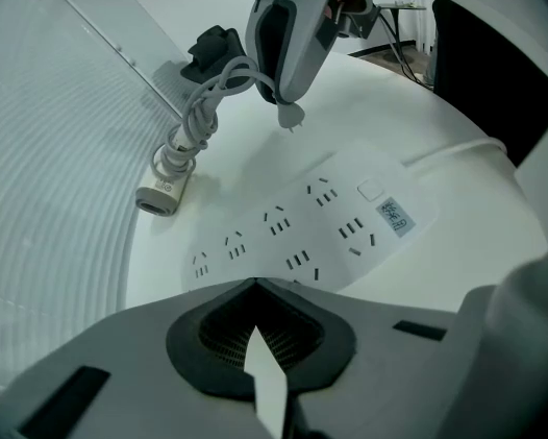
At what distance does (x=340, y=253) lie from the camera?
98 mm

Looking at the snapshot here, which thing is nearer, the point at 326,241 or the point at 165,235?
the point at 326,241

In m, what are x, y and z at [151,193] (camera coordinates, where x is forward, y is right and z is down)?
(0.182, -0.173, -0.034)

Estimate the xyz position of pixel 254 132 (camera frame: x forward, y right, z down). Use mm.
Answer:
(223, -28, -136)

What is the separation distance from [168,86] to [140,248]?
0.963 meters

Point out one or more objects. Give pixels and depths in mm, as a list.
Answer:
- white power strip (308, 238): 110 mm

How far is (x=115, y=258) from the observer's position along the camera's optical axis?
0.252m

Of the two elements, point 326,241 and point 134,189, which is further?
point 134,189

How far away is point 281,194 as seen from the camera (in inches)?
5.27

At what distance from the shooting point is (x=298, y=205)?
4.83 inches

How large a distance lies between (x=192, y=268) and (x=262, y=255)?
78mm

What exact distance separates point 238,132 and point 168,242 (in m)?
0.217

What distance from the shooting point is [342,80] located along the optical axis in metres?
0.193

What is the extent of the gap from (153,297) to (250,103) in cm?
39.3

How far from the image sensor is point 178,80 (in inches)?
28.35

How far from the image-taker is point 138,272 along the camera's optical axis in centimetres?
21.6

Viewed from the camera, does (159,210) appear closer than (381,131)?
No

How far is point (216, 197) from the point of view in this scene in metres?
0.203
